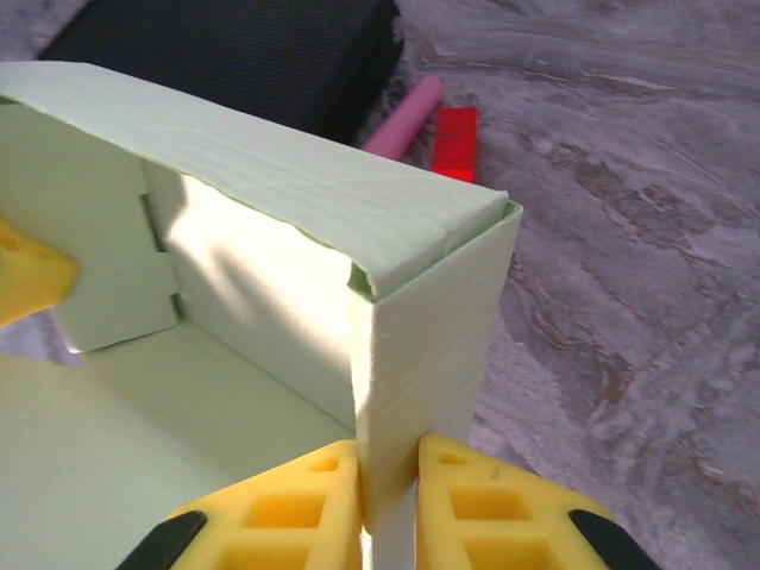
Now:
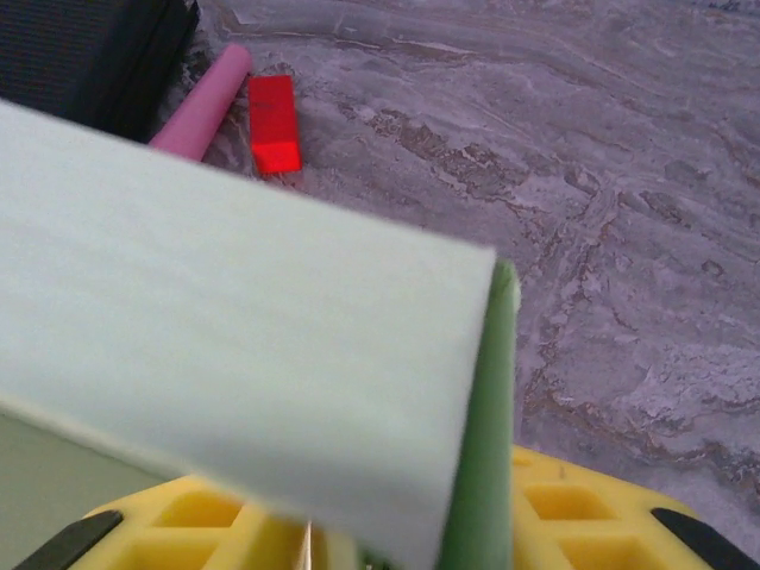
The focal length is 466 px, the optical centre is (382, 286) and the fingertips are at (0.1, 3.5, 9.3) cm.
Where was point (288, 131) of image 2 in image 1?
[466, 158]
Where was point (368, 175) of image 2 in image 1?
[536, 206]
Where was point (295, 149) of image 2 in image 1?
[470, 175]
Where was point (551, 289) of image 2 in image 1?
[718, 351]
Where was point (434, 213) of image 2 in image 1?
[598, 252]
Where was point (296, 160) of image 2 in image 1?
[471, 179]
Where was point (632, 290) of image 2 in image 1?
out of view
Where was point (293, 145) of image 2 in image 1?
[468, 172]
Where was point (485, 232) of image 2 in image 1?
[651, 279]
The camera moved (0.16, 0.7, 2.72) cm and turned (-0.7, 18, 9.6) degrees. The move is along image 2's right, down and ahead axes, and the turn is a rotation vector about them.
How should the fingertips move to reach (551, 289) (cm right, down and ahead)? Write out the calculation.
Same point in image 1: (718, 351)
Lens distortion: small, but the point shifts too little to triangulate reliably
Depth ≈ 30.0 cm
Right of the camera = (x − centre x) × depth / focal length = (551 − 382) × 30.0 / 466 = 10.9 cm
Down from the camera = (y − centre y) × depth / focal length = (289 − 286) × 30.0 / 466 = 0.2 cm
Offset = (right, down, depth) − fingertips = (10.9, 0.2, 30.0) − (0.1, 3.5, 9.3) = (10.8, -3.3, 20.7) cm
If I closed now, would that point be between the fingertips? no
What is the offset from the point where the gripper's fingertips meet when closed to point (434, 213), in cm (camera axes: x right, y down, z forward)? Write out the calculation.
Same point in image 1: (598, 252)
Lens distortion: small
Corrected for the turn = (598, 252) rotated by (0.7, -18, -9.6) degrees = (431, 228)
Parallax in y = 228 − 213 = 15 px
Pixels from centre = 228 − 286 = -58 px
Depth = (focal length × move down − pixels from centre × move ahead) / parallax = (466 × 0.7 − (-58) × 2.72) / 15 = (326.2 − (-157.76)) / 15 = 483.96 / 15 = 32.3 cm
Right of the camera = (x − centre x) × depth / focal length = (434 − 382) × 32.3 / 466 = 3.6 cm
Down from the camera = (y − centre y) × depth / focal length = (213 − 286) × 32.3 / 466 = -5.1 cm
Offset = (right, down, depth) − fingertips = (3.6, -5.1, 32.3) − (0.1, 3.5, 9.3) = (3.5, -8.6, 23.0) cm
If I closed now, would that point be between the fingertips? no
